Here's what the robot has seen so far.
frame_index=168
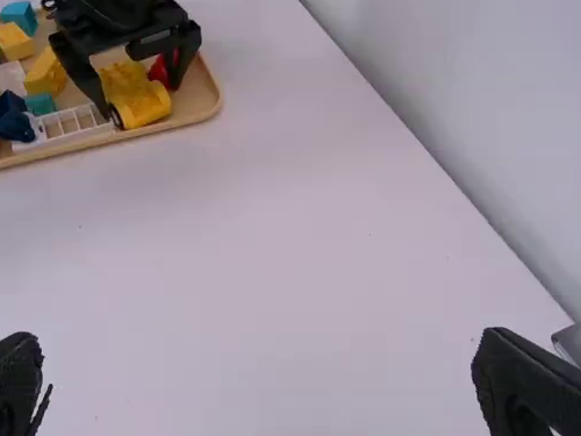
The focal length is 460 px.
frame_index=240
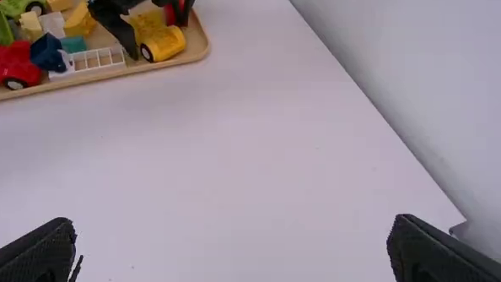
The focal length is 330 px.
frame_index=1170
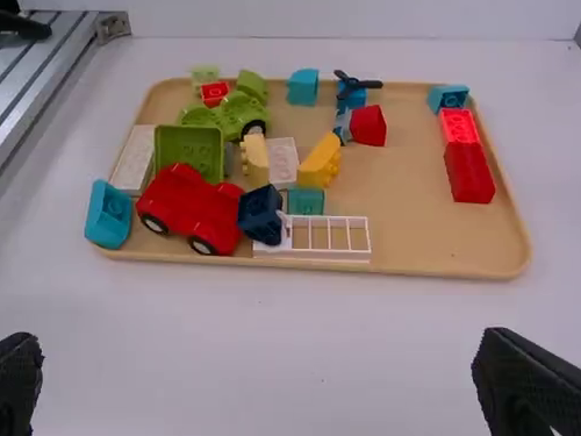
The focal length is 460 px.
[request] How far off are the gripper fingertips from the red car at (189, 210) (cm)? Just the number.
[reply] 29.2
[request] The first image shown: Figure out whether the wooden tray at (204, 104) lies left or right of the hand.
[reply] left
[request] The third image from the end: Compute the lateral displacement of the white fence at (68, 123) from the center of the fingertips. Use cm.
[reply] 19.1 to the left
